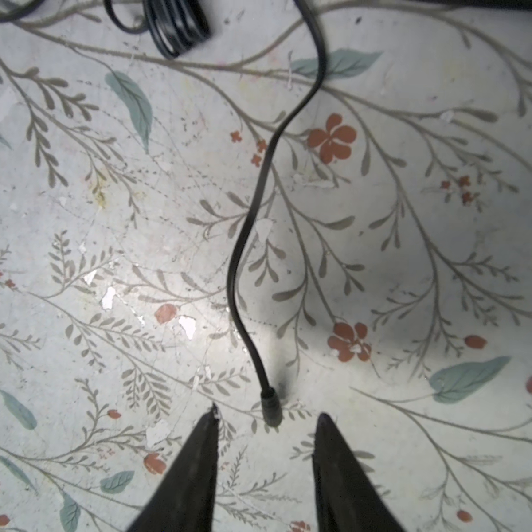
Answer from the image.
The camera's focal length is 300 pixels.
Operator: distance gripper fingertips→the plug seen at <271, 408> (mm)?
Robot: 35 mm
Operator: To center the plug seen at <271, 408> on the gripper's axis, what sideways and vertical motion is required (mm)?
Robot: right: 3 mm, then down: 23 mm
